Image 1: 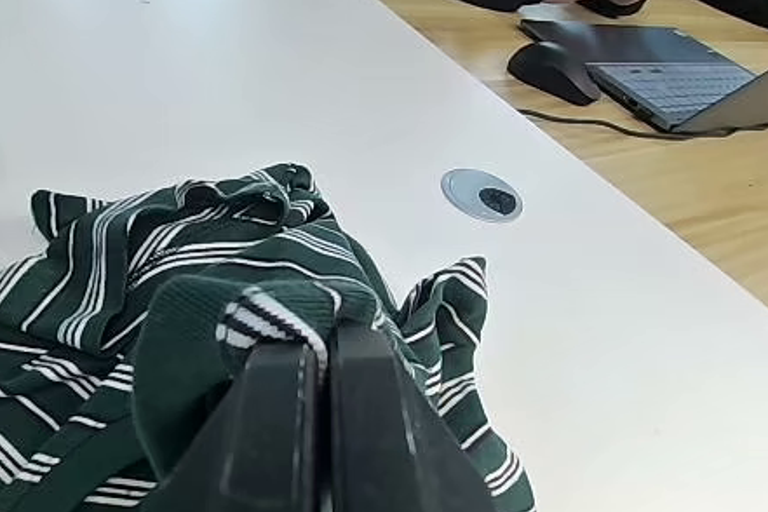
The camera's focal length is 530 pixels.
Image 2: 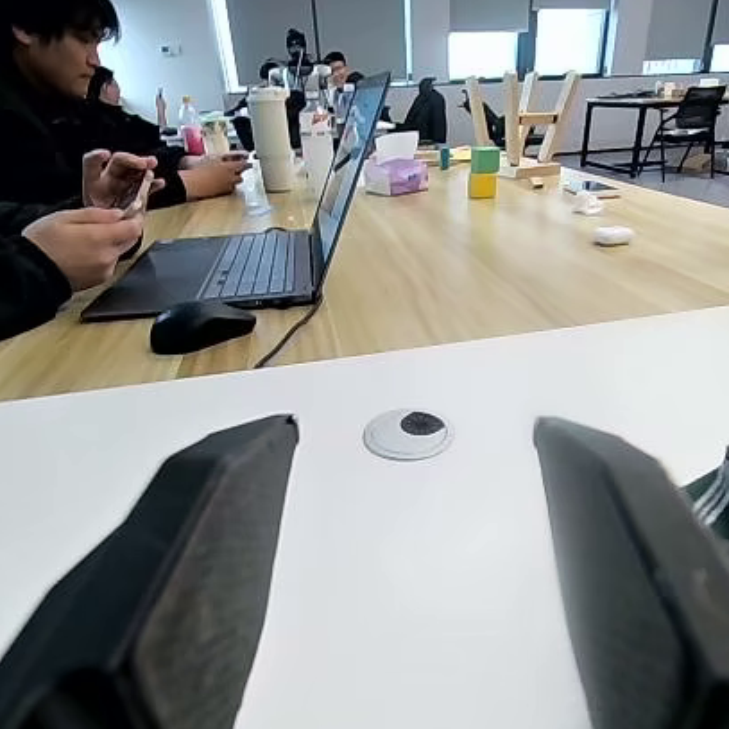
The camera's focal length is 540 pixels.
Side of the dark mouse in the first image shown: right.
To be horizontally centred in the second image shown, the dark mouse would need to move right.
